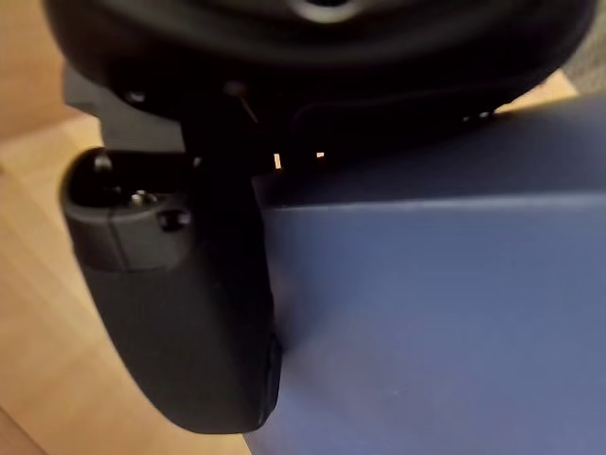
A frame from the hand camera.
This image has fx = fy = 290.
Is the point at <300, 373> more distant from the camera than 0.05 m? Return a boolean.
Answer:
True
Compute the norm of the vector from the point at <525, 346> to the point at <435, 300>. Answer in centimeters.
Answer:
1.5 cm
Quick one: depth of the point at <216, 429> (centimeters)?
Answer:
7.1 cm
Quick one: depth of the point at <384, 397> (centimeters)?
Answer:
7.5 cm
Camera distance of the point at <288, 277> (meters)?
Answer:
0.073 m
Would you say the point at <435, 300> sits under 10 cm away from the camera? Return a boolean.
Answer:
True
